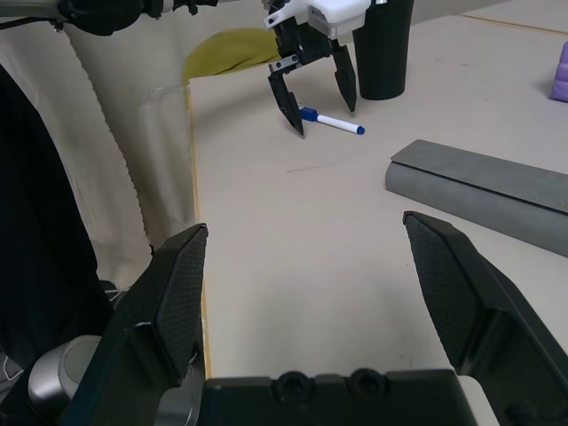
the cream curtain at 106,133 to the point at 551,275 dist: 109.1 centimeters.
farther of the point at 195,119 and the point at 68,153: The point at 68,153.
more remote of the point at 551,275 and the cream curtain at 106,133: The cream curtain at 106,133.
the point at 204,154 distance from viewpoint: 45.8 centimeters.
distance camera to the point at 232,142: 47.1 centimeters.
